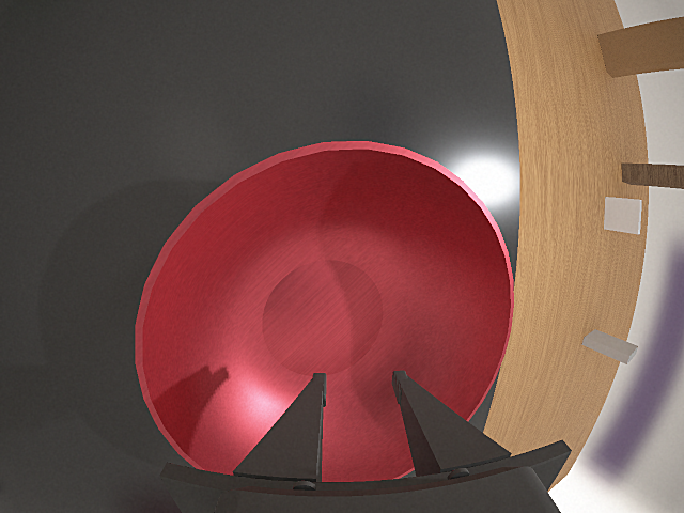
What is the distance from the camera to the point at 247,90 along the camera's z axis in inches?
5.50

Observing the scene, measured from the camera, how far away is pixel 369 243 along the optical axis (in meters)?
0.169

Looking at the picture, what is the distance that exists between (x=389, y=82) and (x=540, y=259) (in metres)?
1.775

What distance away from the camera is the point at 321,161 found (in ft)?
0.358

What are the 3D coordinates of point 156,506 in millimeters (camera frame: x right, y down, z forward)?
(-159, 214, 158)

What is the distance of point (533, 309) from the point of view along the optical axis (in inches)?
62.01

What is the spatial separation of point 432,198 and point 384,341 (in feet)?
0.326

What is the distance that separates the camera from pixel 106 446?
13.9 cm

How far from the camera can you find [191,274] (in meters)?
0.114

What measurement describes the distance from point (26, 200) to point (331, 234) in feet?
0.623

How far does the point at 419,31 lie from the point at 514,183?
140 millimetres

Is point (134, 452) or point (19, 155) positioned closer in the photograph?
point (19, 155)

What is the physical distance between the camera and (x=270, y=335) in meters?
0.164

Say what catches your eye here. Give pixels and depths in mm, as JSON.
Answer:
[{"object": "bowl", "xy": [327, 299], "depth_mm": 172}]

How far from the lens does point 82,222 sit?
0.121m

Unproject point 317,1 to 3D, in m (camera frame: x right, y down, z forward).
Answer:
(-0.015, -0.159, 0.140)

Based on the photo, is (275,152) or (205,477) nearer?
(205,477)

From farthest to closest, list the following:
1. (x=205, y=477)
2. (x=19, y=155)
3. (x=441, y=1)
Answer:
(x=441, y=1) > (x=19, y=155) > (x=205, y=477)
